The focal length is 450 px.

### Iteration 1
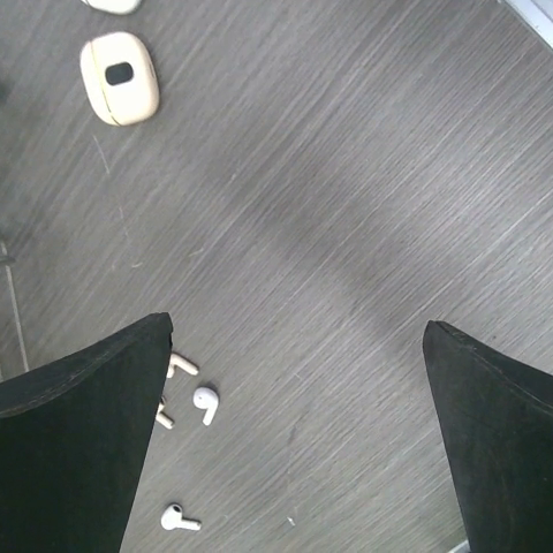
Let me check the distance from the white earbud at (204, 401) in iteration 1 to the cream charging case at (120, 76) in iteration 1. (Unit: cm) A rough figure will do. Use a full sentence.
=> The estimated distance from the cream charging case at (120, 76) in iteration 1 to the white earbud at (204, 401) in iteration 1 is 23 centimeters.

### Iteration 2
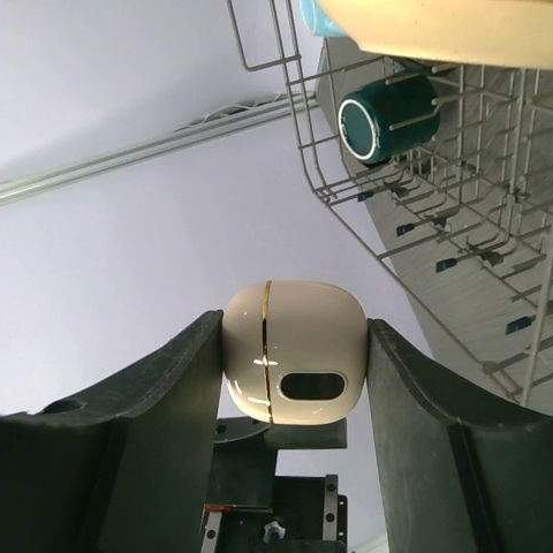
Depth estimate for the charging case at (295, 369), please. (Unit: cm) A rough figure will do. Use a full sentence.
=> The charging case at (295, 369) has a depth from the camera of 13 centimeters.

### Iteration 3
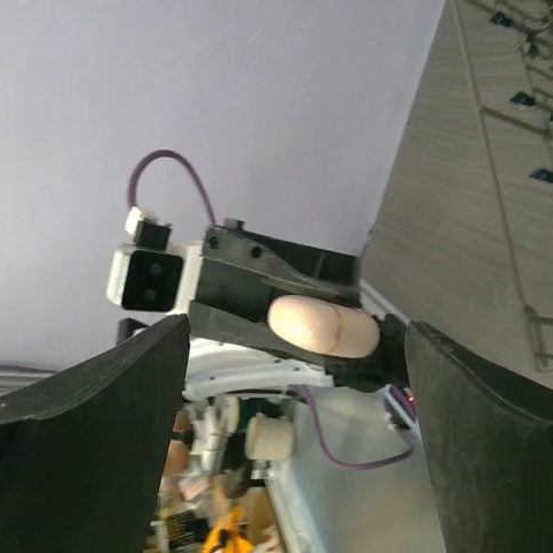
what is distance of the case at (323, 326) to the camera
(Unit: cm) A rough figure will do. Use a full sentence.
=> The z-distance from the camera to the case at (323, 326) is 20 centimeters.
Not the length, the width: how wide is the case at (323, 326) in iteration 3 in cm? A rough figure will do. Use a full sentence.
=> A gripper closing on the case at (323, 326) in iteration 3 needs an opening of about 2 centimeters.
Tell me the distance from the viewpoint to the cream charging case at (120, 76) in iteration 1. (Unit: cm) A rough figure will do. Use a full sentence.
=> The cream charging case at (120, 76) in iteration 1 sits 28 centimeters from the camera.
